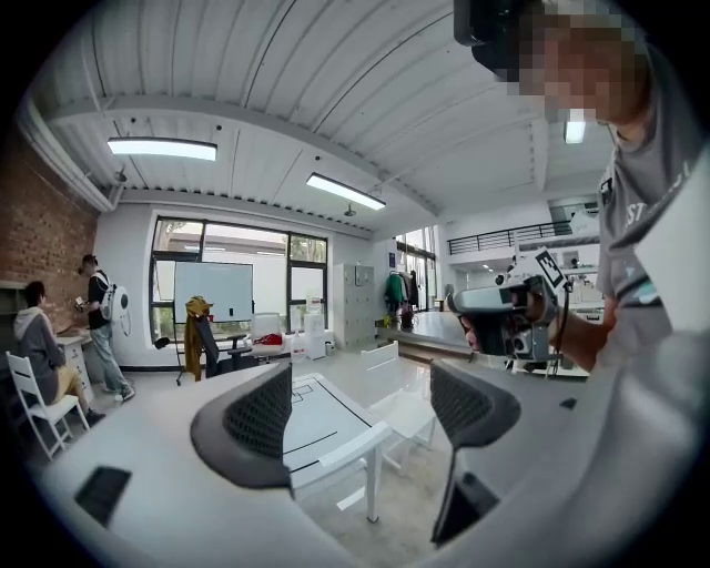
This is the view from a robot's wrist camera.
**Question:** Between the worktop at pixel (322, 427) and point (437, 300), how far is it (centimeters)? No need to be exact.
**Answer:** 725 cm

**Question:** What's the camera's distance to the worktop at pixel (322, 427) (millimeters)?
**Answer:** 500 mm

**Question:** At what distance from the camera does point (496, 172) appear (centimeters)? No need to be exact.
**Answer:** 173 cm

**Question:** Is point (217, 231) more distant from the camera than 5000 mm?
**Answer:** nope

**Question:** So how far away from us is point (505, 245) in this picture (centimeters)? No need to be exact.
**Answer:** 558 cm

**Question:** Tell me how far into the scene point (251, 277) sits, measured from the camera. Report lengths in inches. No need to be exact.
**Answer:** 94 in

